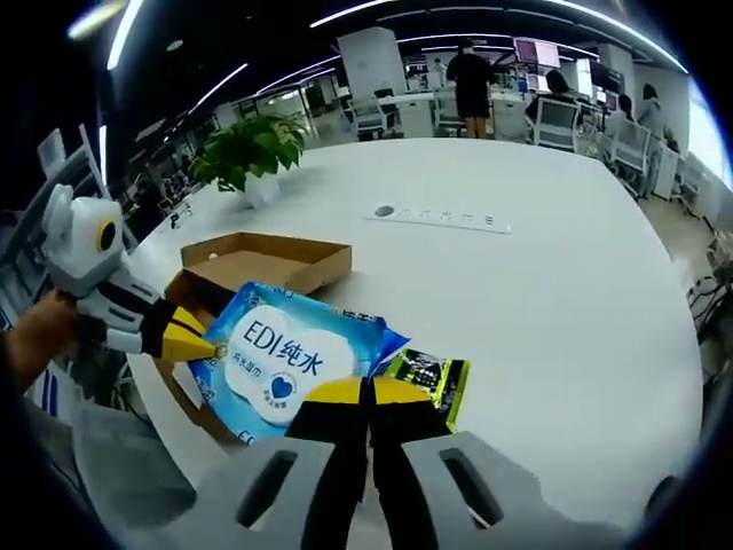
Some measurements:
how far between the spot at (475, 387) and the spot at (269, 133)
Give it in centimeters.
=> about 71.7 cm
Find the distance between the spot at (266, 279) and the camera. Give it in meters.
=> about 0.334 m
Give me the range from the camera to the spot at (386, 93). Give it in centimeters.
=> about 428.1 cm
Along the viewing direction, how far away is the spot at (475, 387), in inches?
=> about 8.3 in
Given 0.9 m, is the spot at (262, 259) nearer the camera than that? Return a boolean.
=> true
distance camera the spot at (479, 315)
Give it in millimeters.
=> about 272 mm
